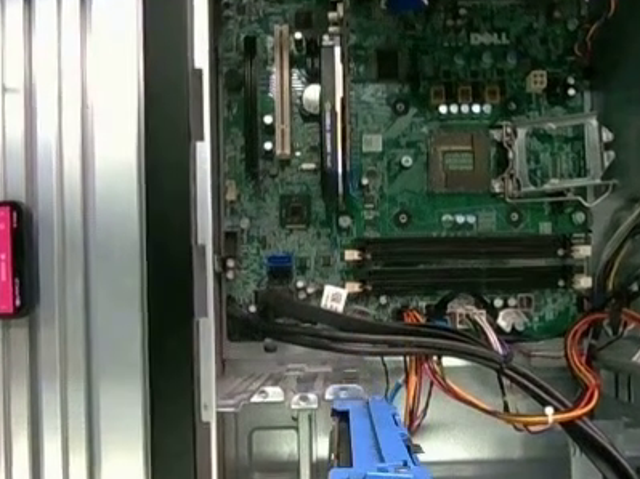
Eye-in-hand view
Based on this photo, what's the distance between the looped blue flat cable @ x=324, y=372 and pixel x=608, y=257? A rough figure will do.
not in the image
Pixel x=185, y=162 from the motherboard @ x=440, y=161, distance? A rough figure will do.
approximately 21 cm
